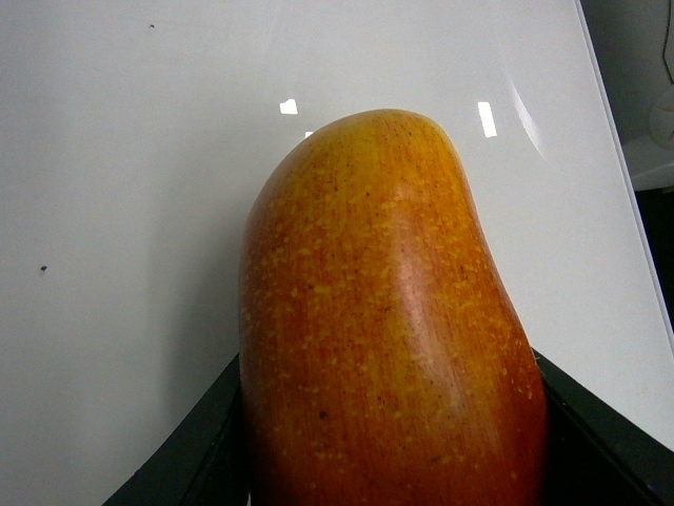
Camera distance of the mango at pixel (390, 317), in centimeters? Approximately 6.2 cm.
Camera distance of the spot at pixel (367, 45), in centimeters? Approximately 14.7 cm.
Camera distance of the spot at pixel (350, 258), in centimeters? Approximately 6.5 cm.
